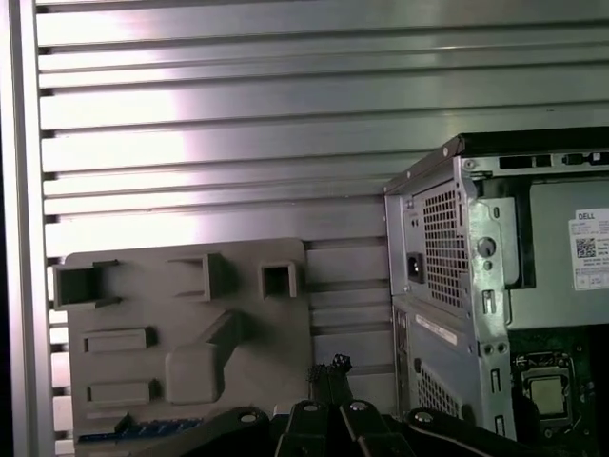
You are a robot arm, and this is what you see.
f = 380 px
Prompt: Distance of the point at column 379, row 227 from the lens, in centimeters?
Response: 35.2 centimeters.

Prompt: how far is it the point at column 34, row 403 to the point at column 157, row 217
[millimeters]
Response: 205 millimeters.

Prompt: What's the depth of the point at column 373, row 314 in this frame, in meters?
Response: 0.350 meters.

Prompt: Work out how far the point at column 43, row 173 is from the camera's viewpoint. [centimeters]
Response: 35.1 centimeters.

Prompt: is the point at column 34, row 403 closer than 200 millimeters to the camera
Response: No.

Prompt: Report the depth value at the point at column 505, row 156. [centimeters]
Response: 18.8 centimeters.

